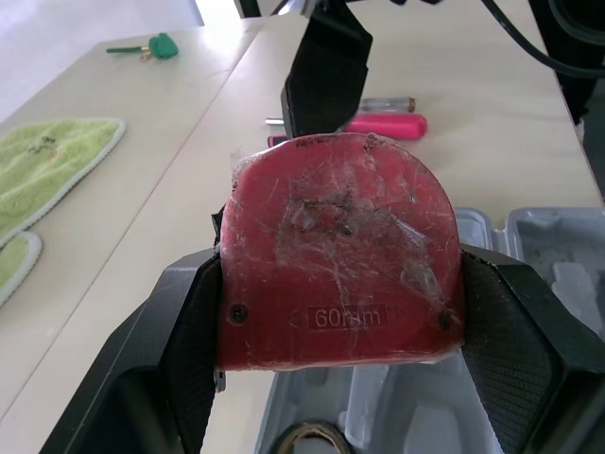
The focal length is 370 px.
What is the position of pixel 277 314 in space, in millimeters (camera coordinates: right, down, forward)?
(-5, 20, 84)

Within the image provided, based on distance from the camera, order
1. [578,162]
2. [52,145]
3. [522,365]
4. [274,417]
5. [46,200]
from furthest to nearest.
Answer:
[52,145] → [46,200] → [578,162] → [274,417] → [522,365]

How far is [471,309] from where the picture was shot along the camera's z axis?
3.40 inches

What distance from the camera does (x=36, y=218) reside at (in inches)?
15.44

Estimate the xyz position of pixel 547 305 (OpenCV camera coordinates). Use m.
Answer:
(0.045, 0.015, 0.067)

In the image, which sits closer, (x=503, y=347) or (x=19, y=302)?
(x=503, y=347)

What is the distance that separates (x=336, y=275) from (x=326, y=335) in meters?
0.013

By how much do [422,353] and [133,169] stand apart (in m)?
0.412

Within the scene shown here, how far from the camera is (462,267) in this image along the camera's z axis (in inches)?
3.60

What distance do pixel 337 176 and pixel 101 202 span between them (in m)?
0.371

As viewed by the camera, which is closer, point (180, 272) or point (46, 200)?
point (180, 272)

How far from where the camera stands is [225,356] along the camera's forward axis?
3.29 inches

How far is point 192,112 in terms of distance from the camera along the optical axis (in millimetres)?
481

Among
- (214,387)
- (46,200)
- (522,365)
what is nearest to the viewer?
(522,365)

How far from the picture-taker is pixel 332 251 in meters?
0.088

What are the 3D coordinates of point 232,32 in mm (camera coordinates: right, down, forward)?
(-118, -332, 642)

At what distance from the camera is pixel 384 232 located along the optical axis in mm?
90

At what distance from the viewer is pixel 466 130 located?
340 millimetres

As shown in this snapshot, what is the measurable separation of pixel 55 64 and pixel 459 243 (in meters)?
0.967

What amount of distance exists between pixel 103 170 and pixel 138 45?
0.371m

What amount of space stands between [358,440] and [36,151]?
0.516m

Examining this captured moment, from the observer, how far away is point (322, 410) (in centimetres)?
20.1
